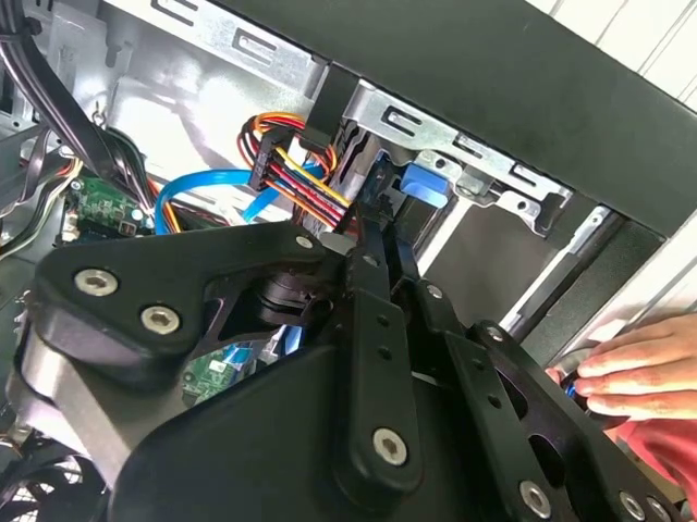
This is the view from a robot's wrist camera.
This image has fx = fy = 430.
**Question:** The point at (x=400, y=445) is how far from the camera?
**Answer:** Approximately 64 millimeters.

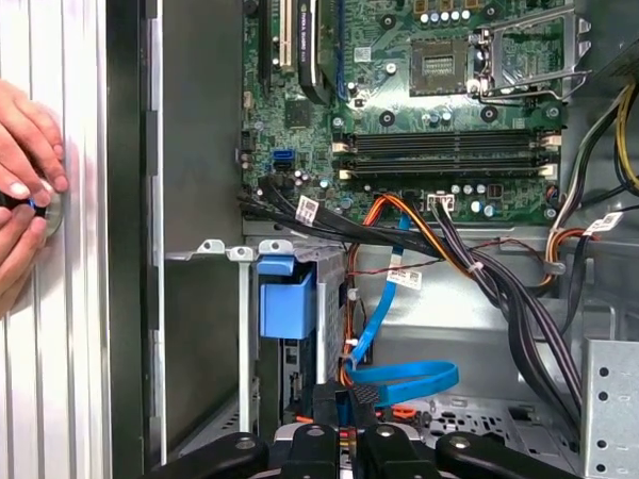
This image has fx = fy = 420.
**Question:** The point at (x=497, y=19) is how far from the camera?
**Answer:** Approximately 310 millimeters.

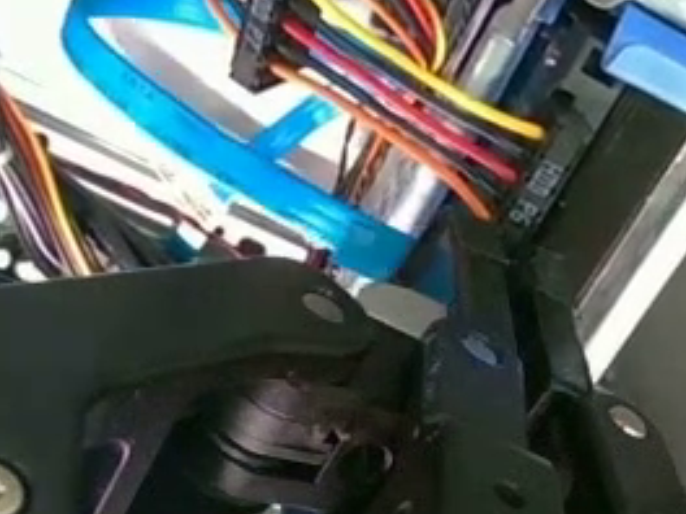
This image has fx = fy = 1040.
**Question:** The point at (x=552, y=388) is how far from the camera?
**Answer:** Approximately 127 millimeters.

